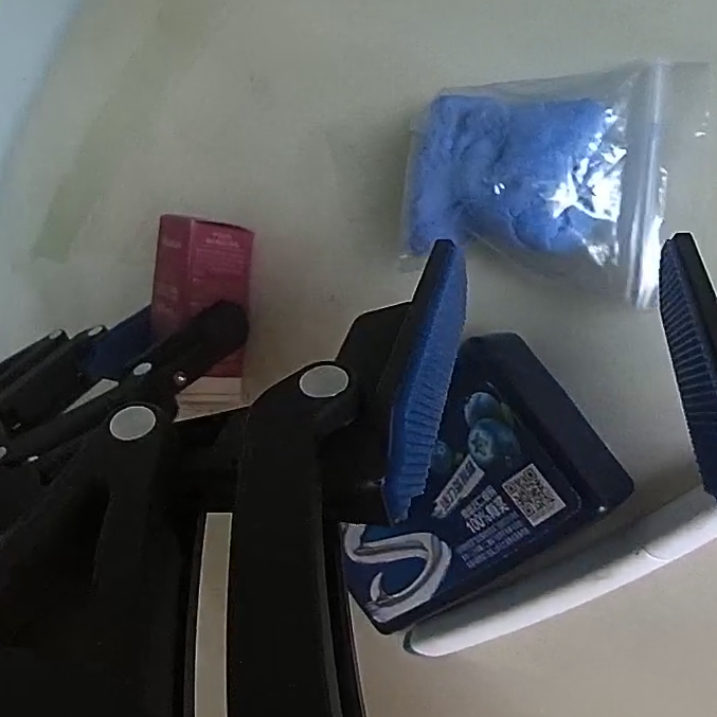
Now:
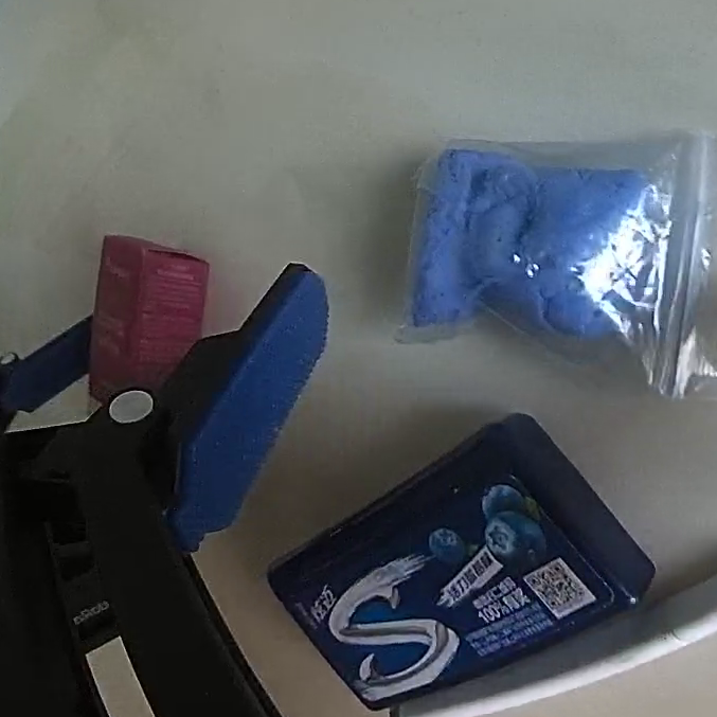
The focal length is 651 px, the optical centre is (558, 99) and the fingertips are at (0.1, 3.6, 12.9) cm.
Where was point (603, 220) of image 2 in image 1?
[563, 144]
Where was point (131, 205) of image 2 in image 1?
[189, 189]
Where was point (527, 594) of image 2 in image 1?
[506, 502]
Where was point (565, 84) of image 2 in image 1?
[541, 30]
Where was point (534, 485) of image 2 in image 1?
[511, 394]
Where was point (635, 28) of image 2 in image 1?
out of view
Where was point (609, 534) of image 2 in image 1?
[585, 444]
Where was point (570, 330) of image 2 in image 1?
[537, 244]
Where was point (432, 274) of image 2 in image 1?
[423, 204]
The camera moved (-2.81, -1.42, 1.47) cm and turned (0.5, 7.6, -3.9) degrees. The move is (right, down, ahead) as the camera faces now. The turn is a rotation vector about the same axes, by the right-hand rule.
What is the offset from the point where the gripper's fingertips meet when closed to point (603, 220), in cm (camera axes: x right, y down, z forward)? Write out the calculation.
Same point in image 1: (563, 144)
Lens distortion: small
Corrected for the turn = (563, 144) rotated by (-0.5, -7.6, 3.9) degrees = (473, 147)
Shift in x = 473 - 603 = -130 px
Pixels from centre = 473 - 558 = -85 px
Depth = (focal length * move right - pixels from centre * move ahead) / shift = (651 * (-2.81) - (-85) * 1.47) / (-130) = (-1829.31 - (-124.95)) / (-130) = -1704.36 / (-130) = 13.1 cm
Right of the camera = (x - centre x) * depth / focal length = (603 - 558) * 13.1 / 651 = 0.9 cm
Down from the camera = (y - centre y) * depth / focal length = (220 - 99) * 13.1 / 651 = 2.4 cm
Offset = (right, down, depth) - fingertips = (0.9, 2.4, 13.1) - (0.1, 3.6, 12.9) = (0.8, -1.2, 0.2) cm
Between the fingers? maybe
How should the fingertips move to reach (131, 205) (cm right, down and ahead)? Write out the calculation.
Same point in image 1: (189, 189)
Lens distortion: too large to triangulate
Depth by eye ~ 21.3 cm
Right of the camera ~ -16.8 cm
Down from the camera ~ 4.2 cm
Offset = (right, down, depth) - fingertips = (-16.8, 4.2, 21.3) - (0.1, 3.6, 12.9) = (-16.9, 0.6, 8.4) cm
Between the fingers? no
